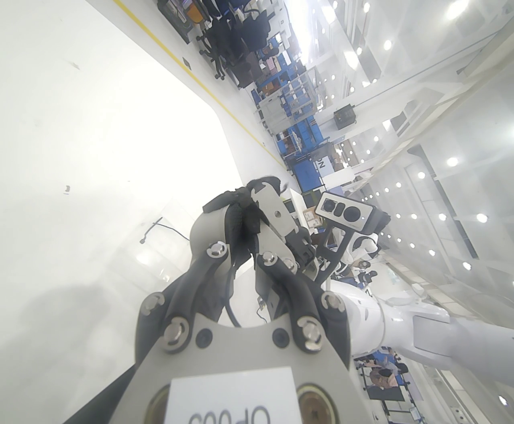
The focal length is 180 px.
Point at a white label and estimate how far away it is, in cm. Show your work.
Location: (231, 395)
Opposite edges: (168, 395), (296, 395)
Apparent span = 296 − 168 = 128 px
Physical span ≈ 3.5 cm
Distance from the camera = focal length × physical span / apparent span = 180 × 3.5 / 128 = 4.9 cm
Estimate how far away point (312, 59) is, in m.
5.12
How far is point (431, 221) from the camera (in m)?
5.28
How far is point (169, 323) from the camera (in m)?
0.06
